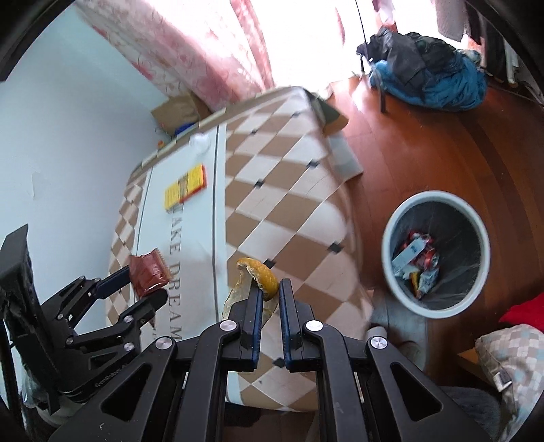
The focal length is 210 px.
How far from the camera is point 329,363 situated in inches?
2.14

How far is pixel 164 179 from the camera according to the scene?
0.428m

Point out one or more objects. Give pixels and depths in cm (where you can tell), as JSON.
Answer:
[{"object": "wood floor", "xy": [425, 143], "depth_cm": 61.4}, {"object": "grey bin", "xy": [435, 252], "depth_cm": 42.3}, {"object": "orange peel", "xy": [260, 275]}, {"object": "table runner", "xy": [184, 245], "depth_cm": 32.6}, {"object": "yellow box", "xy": [185, 187], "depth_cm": 35.7}]

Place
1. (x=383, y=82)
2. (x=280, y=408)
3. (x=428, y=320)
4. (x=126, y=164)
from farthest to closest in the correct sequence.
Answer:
(x=126, y=164) → (x=383, y=82) → (x=428, y=320) → (x=280, y=408)

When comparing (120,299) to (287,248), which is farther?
(120,299)

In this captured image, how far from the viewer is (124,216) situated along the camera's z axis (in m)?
0.474

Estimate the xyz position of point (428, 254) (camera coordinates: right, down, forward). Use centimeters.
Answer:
(40.7, 5.9, 42.3)

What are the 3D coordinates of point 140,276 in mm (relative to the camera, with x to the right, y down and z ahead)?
(-117, 41, 161)

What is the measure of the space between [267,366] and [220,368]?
188 mm

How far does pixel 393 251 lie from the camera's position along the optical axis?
17.47 inches

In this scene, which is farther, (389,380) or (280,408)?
(280,408)

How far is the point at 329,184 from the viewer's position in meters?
0.260

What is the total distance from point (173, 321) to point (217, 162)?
282mm

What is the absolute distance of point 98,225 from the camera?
66.1 cm

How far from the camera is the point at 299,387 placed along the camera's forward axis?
18.5cm

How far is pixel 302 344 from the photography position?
0.233 ft

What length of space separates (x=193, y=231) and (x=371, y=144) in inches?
29.23

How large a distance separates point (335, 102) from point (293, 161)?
851mm
